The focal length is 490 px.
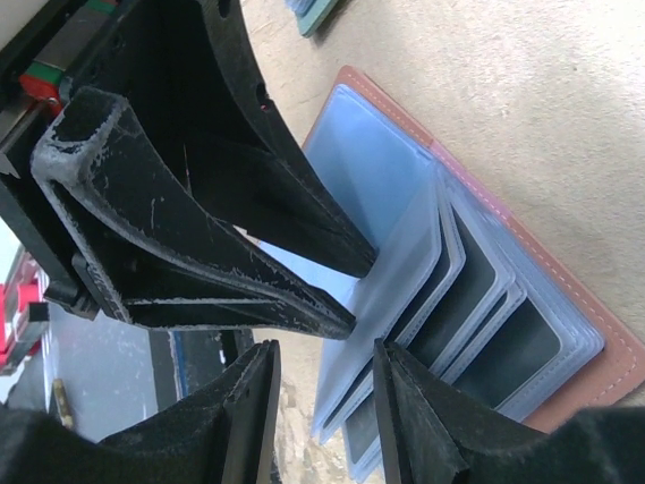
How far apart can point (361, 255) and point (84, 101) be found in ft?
0.36

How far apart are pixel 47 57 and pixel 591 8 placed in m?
0.14

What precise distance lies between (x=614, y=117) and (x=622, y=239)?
0.110ft

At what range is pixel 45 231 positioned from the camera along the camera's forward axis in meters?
0.13

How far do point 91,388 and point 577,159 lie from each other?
53.4 centimetres

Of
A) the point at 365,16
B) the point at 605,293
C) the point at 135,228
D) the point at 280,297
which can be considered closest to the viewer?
the point at 135,228

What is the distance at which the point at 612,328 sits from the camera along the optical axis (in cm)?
13.1

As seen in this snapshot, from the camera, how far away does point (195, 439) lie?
71mm

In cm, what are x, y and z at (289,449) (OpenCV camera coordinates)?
(-1.7, 10.7, 25.3)

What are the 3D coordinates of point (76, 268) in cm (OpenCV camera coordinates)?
(-7.4, 0.8, 14.8)

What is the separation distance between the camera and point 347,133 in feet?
0.68

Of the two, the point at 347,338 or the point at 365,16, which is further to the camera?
the point at 365,16

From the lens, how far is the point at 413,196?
17.8 cm

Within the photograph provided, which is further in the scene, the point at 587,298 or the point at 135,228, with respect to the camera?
the point at 587,298

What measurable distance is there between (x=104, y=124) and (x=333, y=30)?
157mm

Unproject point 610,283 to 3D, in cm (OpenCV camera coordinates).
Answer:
(7.9, 1.2, 13.2)

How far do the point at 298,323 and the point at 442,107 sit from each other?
0.310 ft

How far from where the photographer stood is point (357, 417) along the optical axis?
0.556 feet

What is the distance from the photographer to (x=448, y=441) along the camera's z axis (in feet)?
0.22

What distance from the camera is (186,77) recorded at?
5.49 inches

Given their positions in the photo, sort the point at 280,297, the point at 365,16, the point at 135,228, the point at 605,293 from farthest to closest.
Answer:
the point at 365,16 > the point at 280,297 > the point at 605,293 > the point at 135,228

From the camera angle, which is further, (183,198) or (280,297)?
(280,297)

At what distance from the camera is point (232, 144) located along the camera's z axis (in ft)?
0.51
